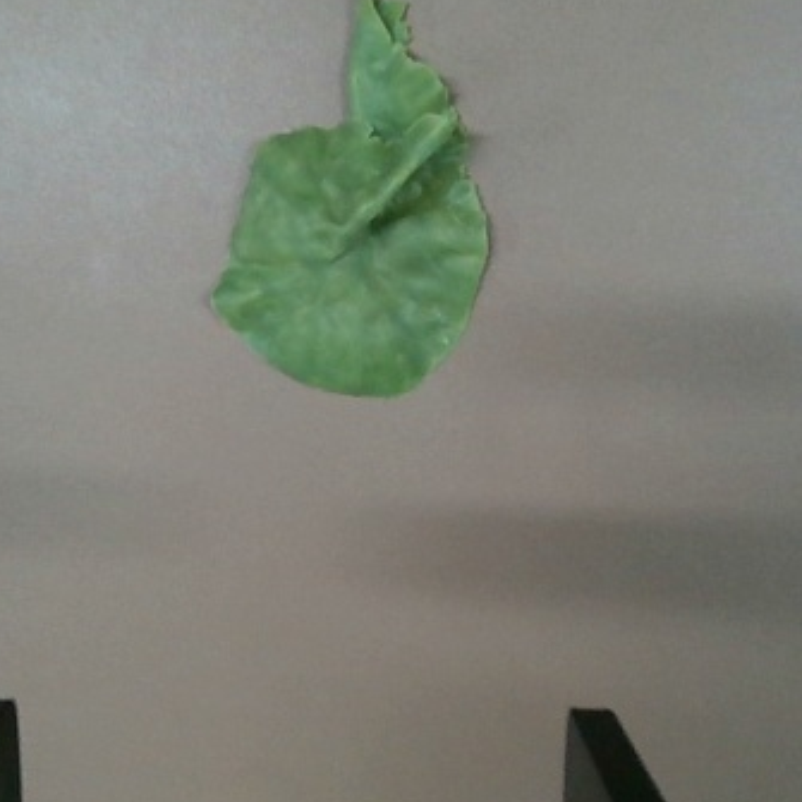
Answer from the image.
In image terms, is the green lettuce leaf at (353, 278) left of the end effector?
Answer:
No
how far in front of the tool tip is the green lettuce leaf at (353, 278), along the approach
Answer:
The green lettuce leaf at (353, 278): 19.6 centimeters.
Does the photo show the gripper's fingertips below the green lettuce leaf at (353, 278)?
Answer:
Yes.
